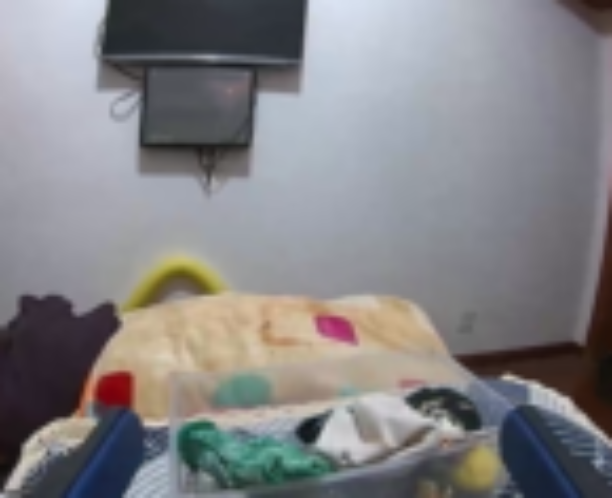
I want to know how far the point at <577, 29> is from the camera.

1.83 m

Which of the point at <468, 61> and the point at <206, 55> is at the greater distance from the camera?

the point at <468, 61>

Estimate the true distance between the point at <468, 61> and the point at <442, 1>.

0.30 m

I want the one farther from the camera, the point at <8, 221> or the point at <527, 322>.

the point at <527, 322>

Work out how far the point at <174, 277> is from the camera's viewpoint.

1.58 m

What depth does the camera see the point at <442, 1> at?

1.64 m

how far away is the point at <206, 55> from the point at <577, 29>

1.95 m

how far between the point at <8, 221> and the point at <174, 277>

0.72 m

